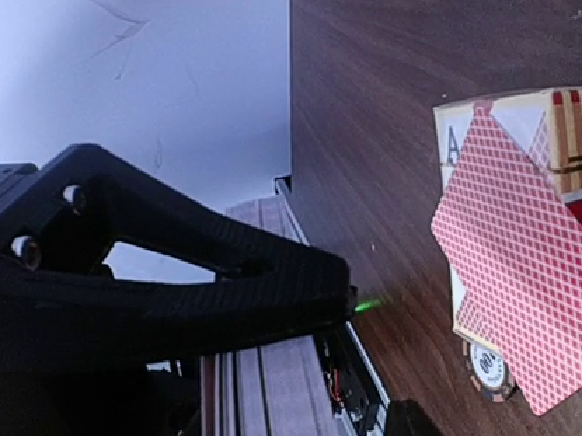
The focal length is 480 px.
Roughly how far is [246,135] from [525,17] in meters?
0.41

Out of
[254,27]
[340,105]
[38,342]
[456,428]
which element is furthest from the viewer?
[254,27]

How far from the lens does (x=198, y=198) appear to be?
57.3 cm

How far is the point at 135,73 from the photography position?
1.508 ft

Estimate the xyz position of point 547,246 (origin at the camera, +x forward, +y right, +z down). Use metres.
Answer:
(0.124, 0.074, 0.009)

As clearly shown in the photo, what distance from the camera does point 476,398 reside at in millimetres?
212

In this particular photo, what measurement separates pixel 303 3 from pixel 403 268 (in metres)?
0.23

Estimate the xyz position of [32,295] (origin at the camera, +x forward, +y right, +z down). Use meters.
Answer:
(0.074, -0.045, 0.014)

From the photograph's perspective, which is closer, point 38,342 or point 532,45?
point 38,342

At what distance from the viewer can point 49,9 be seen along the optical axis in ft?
1.31

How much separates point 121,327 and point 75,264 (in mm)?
33

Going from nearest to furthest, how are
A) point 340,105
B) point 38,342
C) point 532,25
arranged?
point 38,342
point 532,25
point 340,105

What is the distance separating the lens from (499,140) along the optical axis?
5.38 inches

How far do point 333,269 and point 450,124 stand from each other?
9.8 centimetres

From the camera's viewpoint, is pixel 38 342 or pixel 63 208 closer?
pixel 38 342

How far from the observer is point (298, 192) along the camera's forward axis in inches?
19.48

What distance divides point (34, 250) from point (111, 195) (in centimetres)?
2.7

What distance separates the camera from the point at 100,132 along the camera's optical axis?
494mm

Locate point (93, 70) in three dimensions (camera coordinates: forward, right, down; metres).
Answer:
(0.449, -0.207, -0.149)

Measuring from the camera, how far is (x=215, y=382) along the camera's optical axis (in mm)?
80

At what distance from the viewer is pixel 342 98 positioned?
32.4 cm

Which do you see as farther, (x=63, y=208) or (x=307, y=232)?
(x=307, y=232)

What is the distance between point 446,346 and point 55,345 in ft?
0.68
